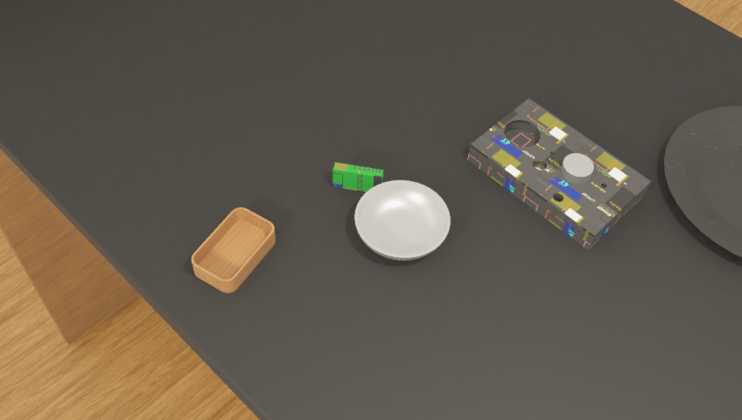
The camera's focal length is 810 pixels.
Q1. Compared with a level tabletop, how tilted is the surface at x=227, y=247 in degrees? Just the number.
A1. 0

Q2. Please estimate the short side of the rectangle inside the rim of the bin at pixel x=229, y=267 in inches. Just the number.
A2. 1.9

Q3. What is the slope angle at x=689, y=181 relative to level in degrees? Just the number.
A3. 19

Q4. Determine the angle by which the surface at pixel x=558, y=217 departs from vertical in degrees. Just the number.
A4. 0

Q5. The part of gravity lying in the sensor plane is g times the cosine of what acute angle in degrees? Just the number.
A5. 54

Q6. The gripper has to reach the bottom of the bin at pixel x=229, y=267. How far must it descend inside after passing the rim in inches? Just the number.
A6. 0.8

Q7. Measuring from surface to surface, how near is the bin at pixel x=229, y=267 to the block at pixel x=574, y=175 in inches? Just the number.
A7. 9.6

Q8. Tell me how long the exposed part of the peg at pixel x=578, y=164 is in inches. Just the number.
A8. 0.5

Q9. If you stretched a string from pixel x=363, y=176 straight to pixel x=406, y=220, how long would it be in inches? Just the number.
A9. 2.7

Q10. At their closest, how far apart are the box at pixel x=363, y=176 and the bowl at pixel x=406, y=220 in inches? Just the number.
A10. 0.2

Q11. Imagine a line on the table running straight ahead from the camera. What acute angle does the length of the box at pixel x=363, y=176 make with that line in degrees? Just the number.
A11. 83

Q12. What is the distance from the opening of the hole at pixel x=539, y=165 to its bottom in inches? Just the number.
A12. 0.3

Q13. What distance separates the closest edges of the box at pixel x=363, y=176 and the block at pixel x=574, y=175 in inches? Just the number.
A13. 4.3

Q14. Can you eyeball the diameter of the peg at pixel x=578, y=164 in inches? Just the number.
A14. 1.3

